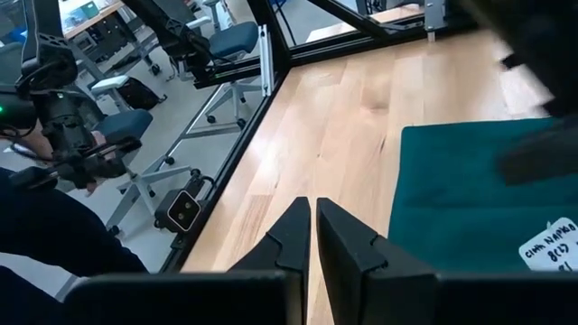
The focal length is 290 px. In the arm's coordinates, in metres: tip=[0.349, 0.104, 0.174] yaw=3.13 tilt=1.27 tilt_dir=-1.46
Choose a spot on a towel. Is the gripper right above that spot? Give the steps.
Towel: pixel (470, 189)
Where the gripper would land: below the image
Error right in the image ≈ 0.112 m
Error up in the image ≈ 0.137 m
Image right, in the arm's axes = (cos(yaw), sin(yaw)) = (cos(3.13), sin(3.13)) = (-1.000, 0.012)
Image up, in the arm's axes = (-sin(yaw), cos(yaw)) = (-0.012, -1.000)
Move = error right × image right + error up × image up = 0.112 × (-1.000, 0.012) + 0.137 × (-0.012, -1.000) = (-0.114, -0.136) m
Target = tip + move = (0.349, 0.104) + (-0.114, -0.136) = (0.235, -0.032) m
Distance to move = √((-0.114)² + (-0.136)²) = 0.177 m
Lined up (within 0.02 m)? 0.177 ≥ 0.02, so no
